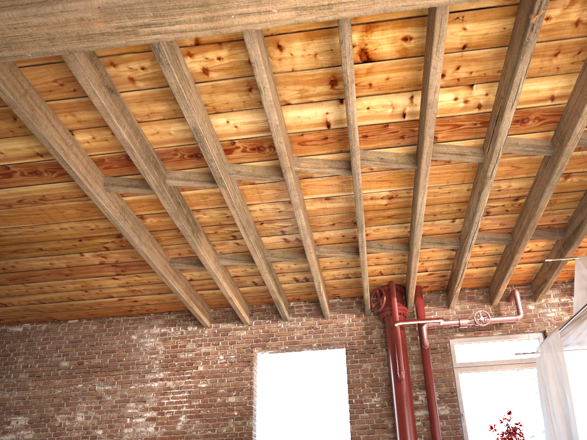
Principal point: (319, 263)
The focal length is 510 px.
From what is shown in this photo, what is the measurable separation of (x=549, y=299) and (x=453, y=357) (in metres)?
1.57

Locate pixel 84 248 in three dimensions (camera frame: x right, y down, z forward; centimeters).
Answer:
(-270, -17, 582)

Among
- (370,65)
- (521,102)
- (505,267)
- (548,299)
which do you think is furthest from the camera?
(548,299)

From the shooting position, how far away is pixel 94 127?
13.5ft

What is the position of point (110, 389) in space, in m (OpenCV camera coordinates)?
(-2.94, 1.78, 7.17)

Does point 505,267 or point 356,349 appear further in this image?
point 356,349

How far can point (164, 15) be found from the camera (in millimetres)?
2683

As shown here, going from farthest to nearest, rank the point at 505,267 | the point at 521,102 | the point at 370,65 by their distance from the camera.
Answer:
the point at 505,267 > the point at 521,102 > the point at 370,65

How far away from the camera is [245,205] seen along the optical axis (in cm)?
507

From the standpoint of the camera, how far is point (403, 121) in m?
4.17

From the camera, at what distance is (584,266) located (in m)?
4.40

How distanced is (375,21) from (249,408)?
515cm

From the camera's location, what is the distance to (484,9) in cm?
329

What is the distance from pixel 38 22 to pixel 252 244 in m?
2.96

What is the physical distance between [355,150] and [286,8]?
1.54 meters

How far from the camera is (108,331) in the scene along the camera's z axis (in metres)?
7.54

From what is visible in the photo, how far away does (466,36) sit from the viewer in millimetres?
3470

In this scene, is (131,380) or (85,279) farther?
(131,380)

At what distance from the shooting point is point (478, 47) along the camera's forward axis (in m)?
3.55

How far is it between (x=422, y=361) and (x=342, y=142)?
3.42 m

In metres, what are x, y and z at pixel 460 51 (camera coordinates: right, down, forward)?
(1.00, -1.50, 3.57)

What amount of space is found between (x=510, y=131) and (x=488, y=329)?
3349mm

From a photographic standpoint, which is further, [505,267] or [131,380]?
[131,380]
